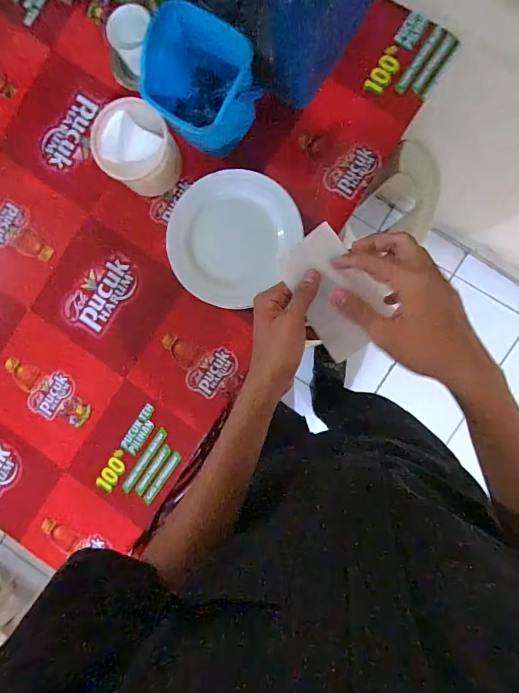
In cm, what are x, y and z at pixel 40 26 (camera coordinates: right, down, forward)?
(-42.7, -62.4, 79.5)

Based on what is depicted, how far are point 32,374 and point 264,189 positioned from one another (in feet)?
1.900

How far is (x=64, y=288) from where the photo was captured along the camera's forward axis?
800mm

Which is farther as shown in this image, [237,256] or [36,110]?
[36,110]

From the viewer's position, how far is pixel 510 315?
1436 mm

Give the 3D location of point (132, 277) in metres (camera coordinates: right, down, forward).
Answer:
(-0.242, -0.130, 0.773)

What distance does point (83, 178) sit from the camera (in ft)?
2.588

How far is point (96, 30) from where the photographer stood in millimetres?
799

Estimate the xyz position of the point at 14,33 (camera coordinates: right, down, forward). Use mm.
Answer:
(-477, -607, 791)

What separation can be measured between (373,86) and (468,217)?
0.741 meters

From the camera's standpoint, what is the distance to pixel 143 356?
2.516 feet

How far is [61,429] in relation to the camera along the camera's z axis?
809 mm

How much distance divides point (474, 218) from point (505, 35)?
1.963 feet

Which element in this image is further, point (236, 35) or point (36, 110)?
point (36, 110)

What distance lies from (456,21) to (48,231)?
88.0 cm

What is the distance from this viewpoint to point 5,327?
0.819 meters

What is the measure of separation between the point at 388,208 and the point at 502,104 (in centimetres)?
47.6

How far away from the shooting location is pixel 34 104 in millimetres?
839

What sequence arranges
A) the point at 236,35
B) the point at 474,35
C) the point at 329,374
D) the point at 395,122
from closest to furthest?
the point at 236,35 < the point at 395,122 < the point at 474,35 < the point at 329,374

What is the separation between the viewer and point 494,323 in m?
1.476

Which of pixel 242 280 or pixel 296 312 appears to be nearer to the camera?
pixel 296 312

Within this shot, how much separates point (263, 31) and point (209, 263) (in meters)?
0.396

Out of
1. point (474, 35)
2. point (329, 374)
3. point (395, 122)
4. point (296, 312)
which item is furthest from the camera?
point (329, 374)
